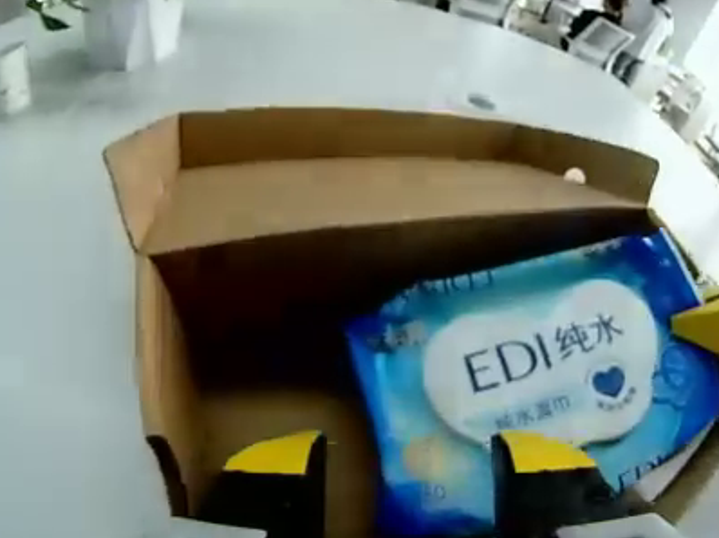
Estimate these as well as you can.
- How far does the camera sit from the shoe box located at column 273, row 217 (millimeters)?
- 150 mm
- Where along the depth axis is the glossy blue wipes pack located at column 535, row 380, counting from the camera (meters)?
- 0.138 m
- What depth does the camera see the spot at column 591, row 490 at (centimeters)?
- 6.3 cm
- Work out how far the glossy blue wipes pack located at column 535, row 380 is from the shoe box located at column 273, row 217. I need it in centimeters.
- 12.4 cm
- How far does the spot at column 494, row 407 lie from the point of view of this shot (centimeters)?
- 13.7 cm
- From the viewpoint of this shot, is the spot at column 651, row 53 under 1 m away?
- no
